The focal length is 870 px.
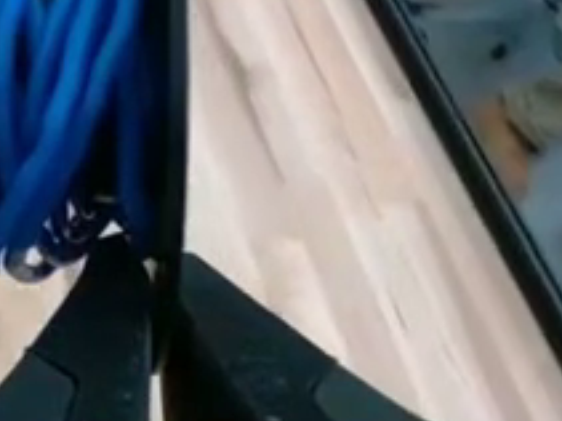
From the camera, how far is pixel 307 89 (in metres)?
0.677

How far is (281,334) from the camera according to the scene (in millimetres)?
84

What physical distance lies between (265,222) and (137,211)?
46.4cm

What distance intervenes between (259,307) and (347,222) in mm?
528

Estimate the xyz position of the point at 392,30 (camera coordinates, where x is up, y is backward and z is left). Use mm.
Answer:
(157, -778, -92)

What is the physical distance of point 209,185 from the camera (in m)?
0.560

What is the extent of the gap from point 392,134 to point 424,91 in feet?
0.225

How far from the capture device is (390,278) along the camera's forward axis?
1.997 feet

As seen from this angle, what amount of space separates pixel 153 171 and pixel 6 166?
0.018m

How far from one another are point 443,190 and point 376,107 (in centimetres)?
8.1

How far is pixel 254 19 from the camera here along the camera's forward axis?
0.688m

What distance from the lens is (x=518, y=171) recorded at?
7.207ft

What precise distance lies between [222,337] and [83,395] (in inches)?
0.70

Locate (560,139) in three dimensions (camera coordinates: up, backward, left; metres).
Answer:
(0.174, -2.232, -0.635)

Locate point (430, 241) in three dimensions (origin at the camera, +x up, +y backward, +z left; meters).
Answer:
(-0.020, -0.654, -0.100)

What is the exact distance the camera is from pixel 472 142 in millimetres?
734

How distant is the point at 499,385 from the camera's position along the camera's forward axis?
0.612m

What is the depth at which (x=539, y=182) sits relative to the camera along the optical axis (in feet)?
7.584
